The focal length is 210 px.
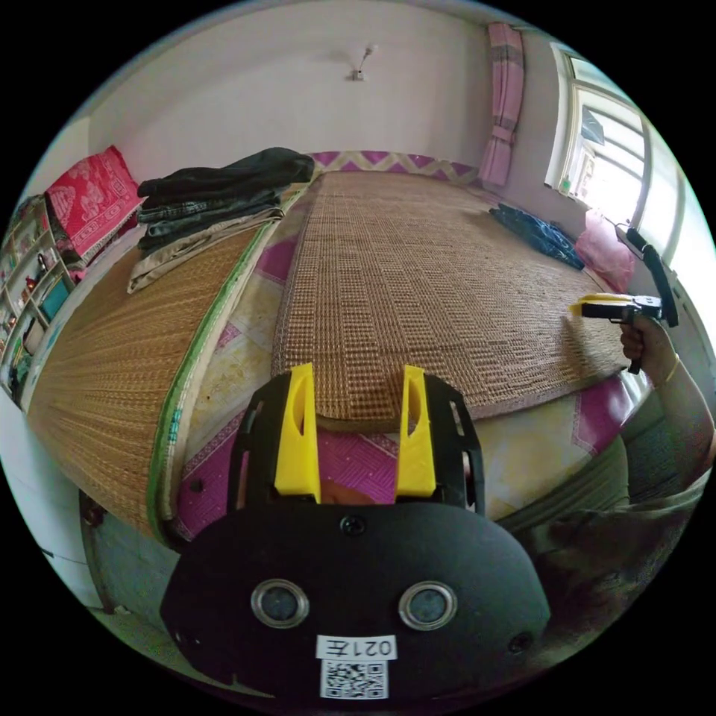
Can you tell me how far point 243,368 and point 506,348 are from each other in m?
0.335

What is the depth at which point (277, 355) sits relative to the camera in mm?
223

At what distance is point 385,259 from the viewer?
35.2 centimetres

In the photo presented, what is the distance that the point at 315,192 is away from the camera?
77.9cm

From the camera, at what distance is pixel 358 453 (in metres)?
0.179

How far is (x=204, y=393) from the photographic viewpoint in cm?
20.6

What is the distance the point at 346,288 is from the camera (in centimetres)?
29.5

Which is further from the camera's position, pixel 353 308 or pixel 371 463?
pixel 353 308

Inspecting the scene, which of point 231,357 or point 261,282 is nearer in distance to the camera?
point 231,357

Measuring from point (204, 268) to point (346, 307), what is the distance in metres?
0.327

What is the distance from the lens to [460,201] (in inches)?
31.39

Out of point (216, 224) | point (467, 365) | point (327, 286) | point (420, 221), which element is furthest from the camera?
point (420, 221)

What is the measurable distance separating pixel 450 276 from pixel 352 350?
24.2 cm

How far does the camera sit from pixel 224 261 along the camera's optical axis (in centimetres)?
34.1

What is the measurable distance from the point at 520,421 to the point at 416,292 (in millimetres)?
225

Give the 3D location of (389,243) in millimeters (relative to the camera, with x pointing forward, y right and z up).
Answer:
(398, 61, 253)

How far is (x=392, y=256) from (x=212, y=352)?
0.341 metres

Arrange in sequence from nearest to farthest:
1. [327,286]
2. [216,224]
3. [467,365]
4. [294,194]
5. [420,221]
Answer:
1. [467,365]
2. [327,286]
3. [216,224]
4. [420,221]
5. [294,194]

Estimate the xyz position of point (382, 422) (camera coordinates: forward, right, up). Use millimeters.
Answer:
(184, 20, -52)

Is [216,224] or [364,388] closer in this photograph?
[364,388]

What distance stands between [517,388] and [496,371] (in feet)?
0.107

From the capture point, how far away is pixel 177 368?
0.192 metres

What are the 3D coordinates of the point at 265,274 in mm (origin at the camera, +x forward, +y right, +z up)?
(348, -178, 168)
